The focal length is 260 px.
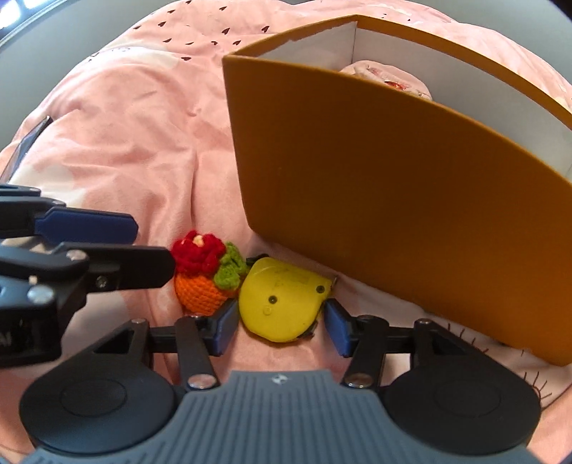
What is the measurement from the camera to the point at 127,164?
0.172 m

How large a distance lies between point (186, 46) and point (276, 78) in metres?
0.341

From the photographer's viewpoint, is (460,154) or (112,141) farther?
(112,141)

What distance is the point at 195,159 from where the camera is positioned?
207 mm

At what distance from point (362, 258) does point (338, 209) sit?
36 mm

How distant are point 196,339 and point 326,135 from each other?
8.6 centimetres

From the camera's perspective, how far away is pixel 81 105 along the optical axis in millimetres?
165

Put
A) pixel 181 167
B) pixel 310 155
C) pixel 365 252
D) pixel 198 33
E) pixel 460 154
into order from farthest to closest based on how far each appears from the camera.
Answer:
pixel 198 33, pixel 181 167, pixel 365 252, pixel 310 155, pixel 460 154

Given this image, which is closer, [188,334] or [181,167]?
[188,334]

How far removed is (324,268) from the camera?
0.556 ft

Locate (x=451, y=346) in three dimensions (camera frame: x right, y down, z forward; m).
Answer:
(0.054, 0.034, 0.068)

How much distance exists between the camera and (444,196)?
3.43 inches

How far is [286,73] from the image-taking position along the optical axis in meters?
0.083

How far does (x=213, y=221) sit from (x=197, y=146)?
7.7cm

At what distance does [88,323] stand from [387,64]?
1.092 feet

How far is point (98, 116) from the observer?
166 millimetres

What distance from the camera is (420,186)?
90mm

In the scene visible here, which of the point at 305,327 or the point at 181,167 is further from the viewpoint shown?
the point at 181,167

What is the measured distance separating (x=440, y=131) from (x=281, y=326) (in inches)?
5.07

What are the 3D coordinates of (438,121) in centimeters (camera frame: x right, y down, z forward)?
(5.0, -3.7, 6.8)

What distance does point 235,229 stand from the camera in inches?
7.73

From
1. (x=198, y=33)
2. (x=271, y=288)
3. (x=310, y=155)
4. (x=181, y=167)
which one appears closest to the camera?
(x=310, y=155)

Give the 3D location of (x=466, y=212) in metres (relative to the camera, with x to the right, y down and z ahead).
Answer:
(0.072, -0.011, 0.086)
